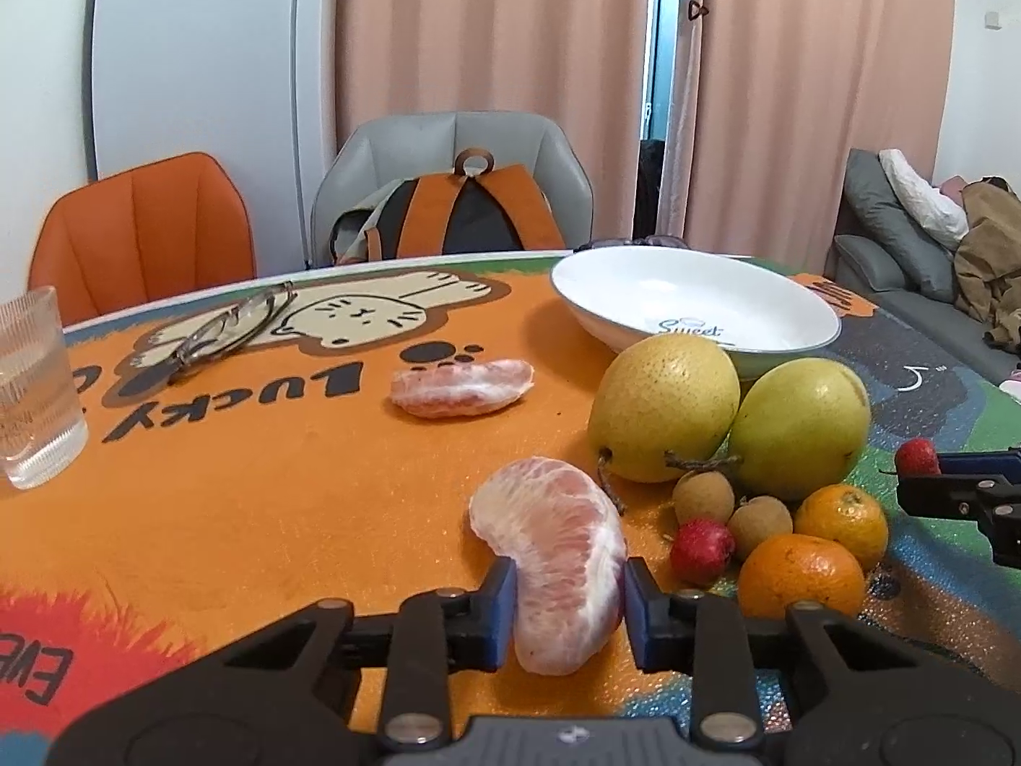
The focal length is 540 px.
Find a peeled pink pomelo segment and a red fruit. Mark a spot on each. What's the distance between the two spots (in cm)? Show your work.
Peeled pink pomelo segment: pixel (539, 510), depth ≈ 17.1 cm
Red fruit: pixel (704, 543), depth ≈ 18.1 cm
Offset across the image ≈ 5.8 cm
Depth offset = 18.1 - 17.1 = 1.0 cm
Distance = √(offset across the image² + depth offset²) = √(5.8² + 1.0²) = 5.9 cm
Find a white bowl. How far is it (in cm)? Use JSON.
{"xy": [627, 295], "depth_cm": 39.8}
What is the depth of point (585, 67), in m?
1.285
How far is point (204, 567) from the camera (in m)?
0.175
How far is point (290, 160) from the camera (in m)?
0.848
